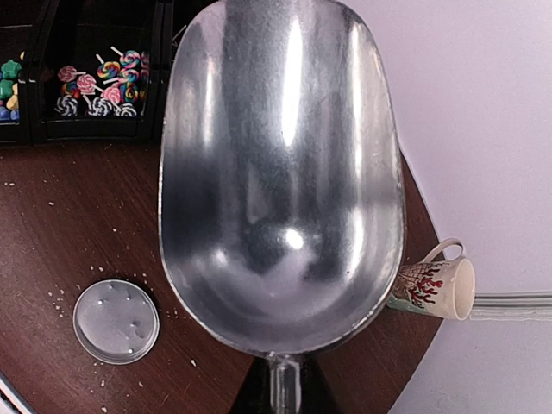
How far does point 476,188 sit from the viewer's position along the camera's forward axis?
490mm

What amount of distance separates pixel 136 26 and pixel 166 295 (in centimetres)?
32.4

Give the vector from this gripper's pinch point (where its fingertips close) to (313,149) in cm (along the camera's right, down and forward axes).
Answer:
(0.9, -7.3, 0.5)

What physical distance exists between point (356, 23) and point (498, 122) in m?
0.48

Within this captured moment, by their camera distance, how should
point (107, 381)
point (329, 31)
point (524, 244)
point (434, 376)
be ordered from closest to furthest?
point (329, 31) → point (107, 381) → point (524, 244) → point (434, 376)

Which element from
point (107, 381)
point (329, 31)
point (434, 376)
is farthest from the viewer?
point (434, 376)

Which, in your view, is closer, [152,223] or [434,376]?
[152,223]

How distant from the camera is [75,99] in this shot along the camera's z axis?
23.8 centimetres

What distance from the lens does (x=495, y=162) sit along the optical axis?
1.432ft

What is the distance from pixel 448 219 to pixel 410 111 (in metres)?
0.25

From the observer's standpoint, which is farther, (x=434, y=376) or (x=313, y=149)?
(x=434, y=376)

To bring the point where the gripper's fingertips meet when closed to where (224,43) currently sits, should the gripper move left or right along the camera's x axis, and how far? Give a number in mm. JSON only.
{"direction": "left", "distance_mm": 21}

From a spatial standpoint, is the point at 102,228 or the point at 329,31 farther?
the point at 102,228

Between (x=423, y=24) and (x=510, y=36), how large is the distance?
0.15m

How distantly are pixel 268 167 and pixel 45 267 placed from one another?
261 millimetres

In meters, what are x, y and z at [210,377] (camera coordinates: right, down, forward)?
(-0.080, 0.196, 0.286)

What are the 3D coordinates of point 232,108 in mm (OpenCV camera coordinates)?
(-17, -34, 97)

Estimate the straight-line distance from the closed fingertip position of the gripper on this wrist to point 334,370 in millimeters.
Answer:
356

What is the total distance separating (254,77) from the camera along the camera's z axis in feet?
0.32

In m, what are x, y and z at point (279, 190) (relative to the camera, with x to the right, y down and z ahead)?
(0.000, -0.005, 0.099)

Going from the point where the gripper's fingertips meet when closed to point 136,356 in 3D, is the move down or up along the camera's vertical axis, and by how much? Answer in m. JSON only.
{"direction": "down", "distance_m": 0.098}

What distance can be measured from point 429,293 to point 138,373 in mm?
389

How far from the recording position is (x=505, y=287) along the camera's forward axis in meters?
0.53

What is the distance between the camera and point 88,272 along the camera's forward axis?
0.783 ft

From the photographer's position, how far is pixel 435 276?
376mm

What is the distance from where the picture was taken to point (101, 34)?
0.863 feet

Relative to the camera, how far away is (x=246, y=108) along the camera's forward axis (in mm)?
98
